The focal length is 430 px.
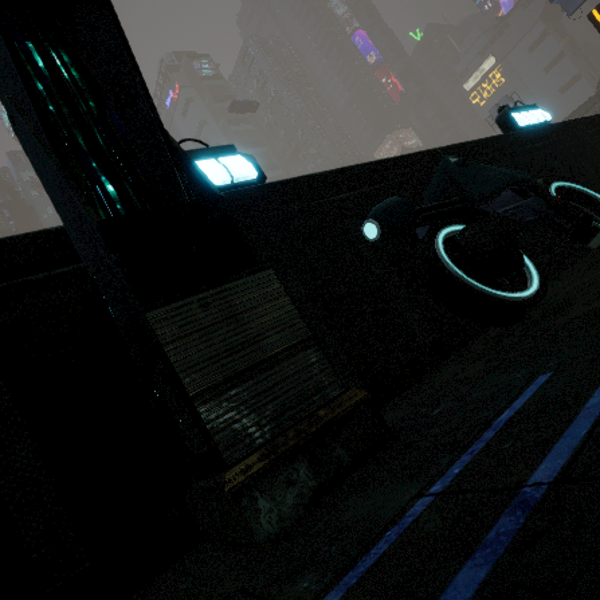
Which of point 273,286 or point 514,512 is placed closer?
point 514,512

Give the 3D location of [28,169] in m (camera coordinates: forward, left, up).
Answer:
(60.94, 37.57, 17.90)

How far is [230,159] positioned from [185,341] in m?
2.22

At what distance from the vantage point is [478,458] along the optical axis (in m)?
1.14

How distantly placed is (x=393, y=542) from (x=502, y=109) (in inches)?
284

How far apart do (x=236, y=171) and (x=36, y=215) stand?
67.3 metres

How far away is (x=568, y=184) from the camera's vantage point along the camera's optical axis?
15.1ft

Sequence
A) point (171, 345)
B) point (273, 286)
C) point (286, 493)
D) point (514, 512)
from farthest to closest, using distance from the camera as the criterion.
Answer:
point (273, 286), point (171, 345), point (286, 493), point (514, 512)

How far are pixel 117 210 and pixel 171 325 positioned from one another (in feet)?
2.62

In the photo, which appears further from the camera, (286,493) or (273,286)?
(273,286)

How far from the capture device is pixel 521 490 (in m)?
0.85

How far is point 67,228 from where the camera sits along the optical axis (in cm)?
215

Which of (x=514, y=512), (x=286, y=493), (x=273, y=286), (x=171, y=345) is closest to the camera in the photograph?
(x=514, y=512)

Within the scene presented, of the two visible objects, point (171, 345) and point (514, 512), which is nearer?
point (514, 512)

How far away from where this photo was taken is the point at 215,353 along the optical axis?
1746mm

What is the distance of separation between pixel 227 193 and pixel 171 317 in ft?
6.06

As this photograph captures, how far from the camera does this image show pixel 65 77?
2.53 m

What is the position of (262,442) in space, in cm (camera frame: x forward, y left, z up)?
(166, 15, -56)

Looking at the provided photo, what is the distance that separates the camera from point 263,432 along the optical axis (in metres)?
1.68

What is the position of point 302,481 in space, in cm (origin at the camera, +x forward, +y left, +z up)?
(161, -1, -70)

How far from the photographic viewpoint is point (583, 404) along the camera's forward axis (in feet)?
3.56

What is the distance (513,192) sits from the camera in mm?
3952

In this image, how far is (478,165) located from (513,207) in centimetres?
53
